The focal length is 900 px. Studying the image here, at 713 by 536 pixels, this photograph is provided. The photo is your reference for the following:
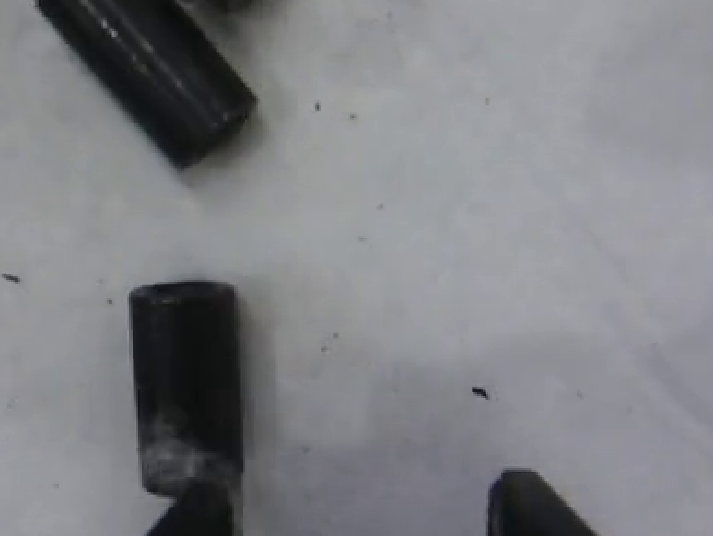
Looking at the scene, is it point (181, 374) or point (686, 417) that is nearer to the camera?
point (181, 374)

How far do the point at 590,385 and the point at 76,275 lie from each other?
99 mm

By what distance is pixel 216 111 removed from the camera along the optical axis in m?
0.150

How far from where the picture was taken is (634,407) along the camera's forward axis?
0.566 ft

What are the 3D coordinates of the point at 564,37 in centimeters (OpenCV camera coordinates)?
(3.8, -4.2, 16.5)

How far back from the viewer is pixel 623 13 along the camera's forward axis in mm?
165

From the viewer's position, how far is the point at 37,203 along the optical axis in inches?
6.52

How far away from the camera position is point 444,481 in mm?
173

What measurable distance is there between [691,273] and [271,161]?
8.1cm

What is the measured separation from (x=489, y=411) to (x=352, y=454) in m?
0.027

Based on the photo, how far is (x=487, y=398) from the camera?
0.172 metres

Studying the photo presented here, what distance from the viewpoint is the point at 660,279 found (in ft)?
0.557

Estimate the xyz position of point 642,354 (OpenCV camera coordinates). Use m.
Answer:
(0.054, 0.016, 0.171)

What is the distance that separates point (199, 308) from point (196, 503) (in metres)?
0.053

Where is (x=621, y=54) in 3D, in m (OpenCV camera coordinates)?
(0.048, -0.039, 0.165)

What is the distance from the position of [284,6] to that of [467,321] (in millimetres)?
66

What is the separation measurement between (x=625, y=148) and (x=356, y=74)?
2.02 inches

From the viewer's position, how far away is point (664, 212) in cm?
16.8

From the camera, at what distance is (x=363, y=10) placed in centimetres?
16.4
